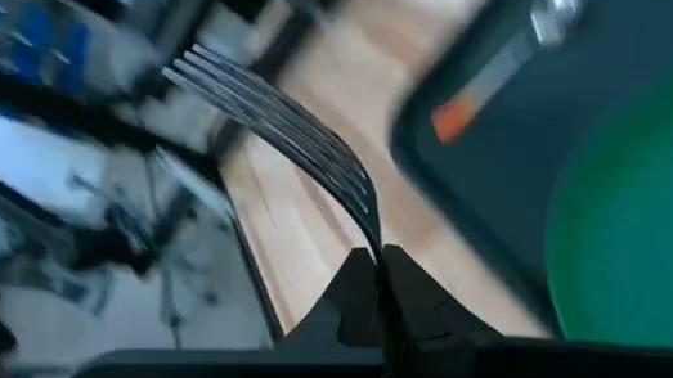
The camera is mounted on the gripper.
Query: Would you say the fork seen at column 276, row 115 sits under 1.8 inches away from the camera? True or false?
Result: False
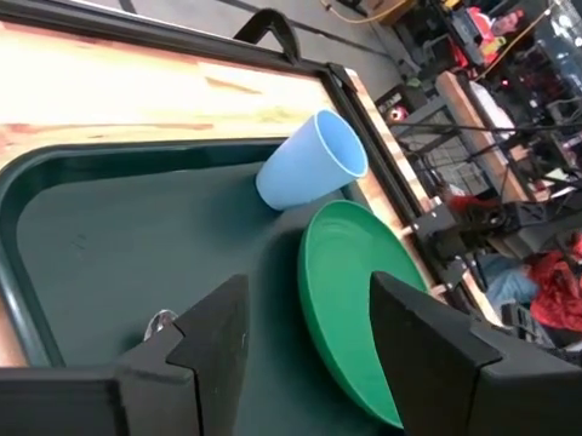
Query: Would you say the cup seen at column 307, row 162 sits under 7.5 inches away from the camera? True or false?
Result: False
